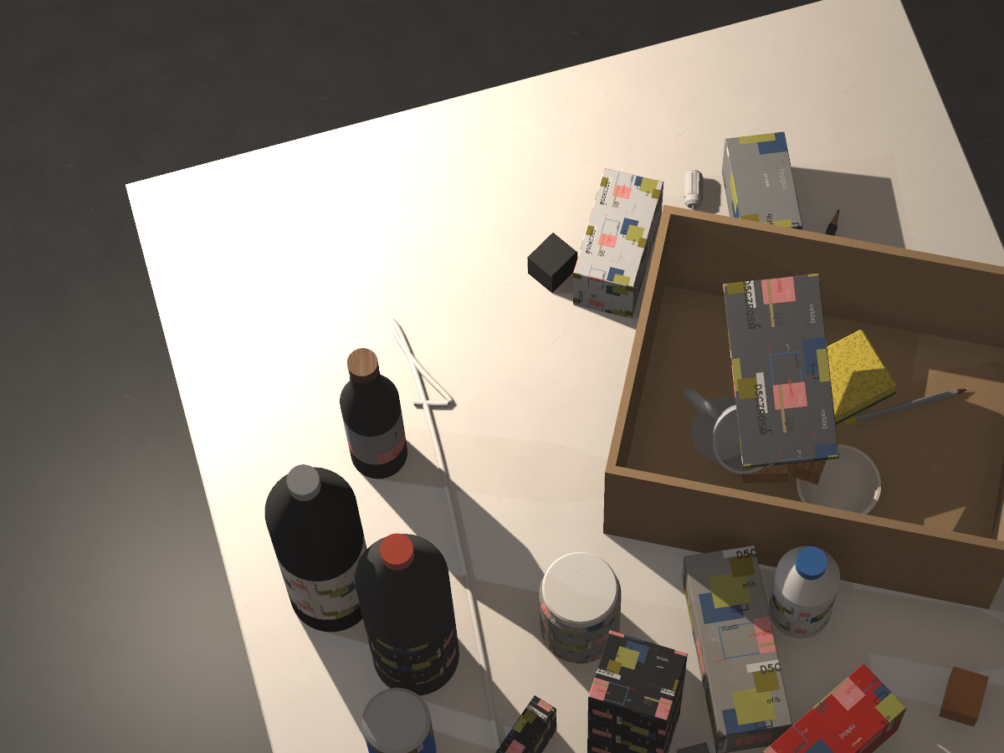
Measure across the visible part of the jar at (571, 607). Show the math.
Actual size: about 7.9 cm
Opposite edges: (540, 607), (620, 607)
Size in the image = 620 - 540 = 80 px
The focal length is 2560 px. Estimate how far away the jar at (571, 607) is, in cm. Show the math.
Distance = focal length * actual size / size in the image = 2560 * 7.9 / 80 = 252.8 cm
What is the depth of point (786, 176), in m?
2.73
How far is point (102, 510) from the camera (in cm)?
342.5
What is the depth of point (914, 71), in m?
2.86
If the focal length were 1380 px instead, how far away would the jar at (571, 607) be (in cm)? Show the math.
Distance = focal length * actual size / size in the image = 1380 * 7.9 / 80 = 136.3 cm
